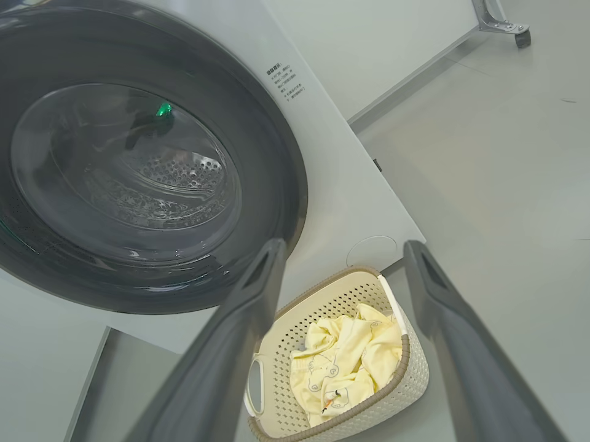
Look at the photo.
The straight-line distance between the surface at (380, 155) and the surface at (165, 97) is 711 millimetres.
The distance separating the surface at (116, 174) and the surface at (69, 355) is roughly 992 millimetres.
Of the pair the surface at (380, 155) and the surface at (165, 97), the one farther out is the surface at (380, 155).
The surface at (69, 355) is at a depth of 1118 millimetres.
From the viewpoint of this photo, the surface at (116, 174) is 462 millimetres away.
